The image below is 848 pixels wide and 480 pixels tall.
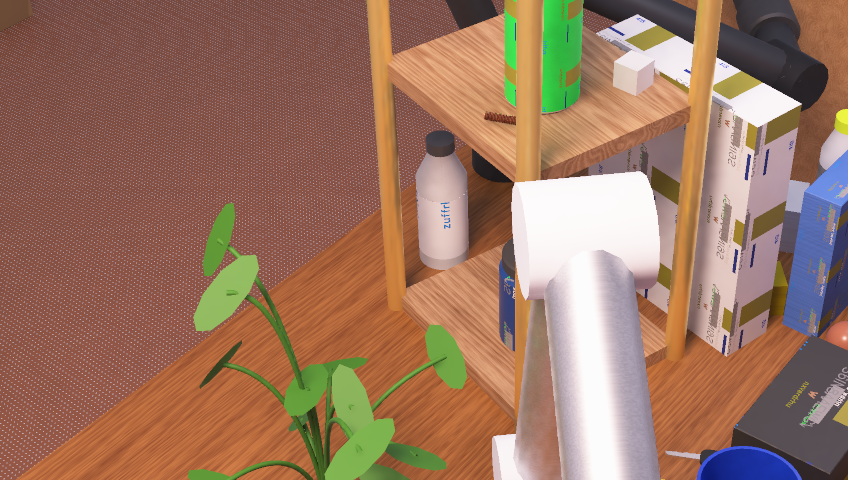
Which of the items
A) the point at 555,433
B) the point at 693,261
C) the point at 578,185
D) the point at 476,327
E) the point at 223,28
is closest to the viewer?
the point at 578,185

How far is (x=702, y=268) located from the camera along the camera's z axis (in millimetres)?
1384

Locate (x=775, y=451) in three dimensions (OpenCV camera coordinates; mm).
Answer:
(309, 186, 1239)

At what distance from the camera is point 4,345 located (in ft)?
8.892

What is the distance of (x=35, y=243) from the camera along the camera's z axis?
295.3 cm

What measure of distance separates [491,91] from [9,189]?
2.093 m

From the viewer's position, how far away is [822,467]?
121.6 cm

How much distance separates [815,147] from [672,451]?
71.9 centimetres

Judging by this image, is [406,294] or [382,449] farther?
[406,294]

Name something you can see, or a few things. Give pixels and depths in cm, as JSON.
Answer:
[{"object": "bottle", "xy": [442, 204], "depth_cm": 147.7}]

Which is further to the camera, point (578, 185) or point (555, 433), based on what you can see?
point (555, 433)

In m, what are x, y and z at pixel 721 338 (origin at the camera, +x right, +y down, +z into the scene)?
(0.297, 0.098, 1.406)

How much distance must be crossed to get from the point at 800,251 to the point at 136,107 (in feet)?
7.384

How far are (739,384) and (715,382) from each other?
23 mm

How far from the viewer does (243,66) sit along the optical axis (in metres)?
3.469

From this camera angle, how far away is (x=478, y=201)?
1626 millimetres

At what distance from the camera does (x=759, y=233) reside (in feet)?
4.364

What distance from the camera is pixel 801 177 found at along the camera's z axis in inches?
75.88
